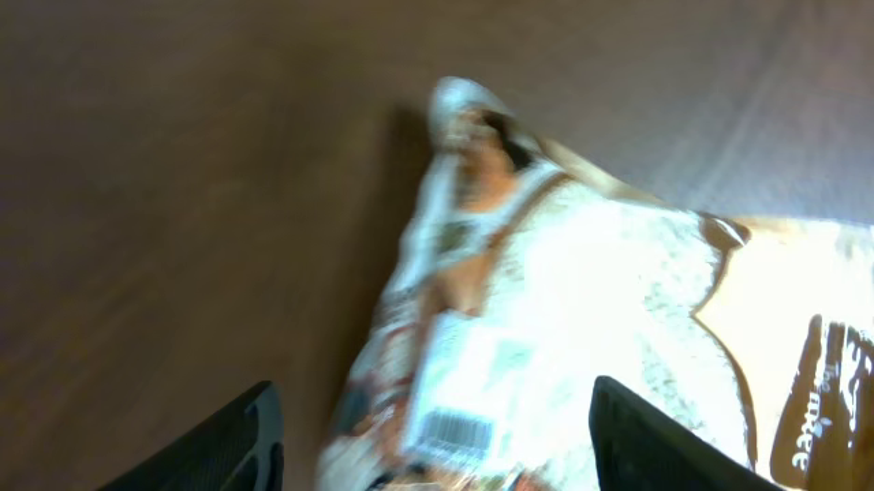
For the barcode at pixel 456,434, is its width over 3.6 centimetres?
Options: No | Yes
No
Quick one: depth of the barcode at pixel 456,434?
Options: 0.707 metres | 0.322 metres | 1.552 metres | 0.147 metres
0.147 metres
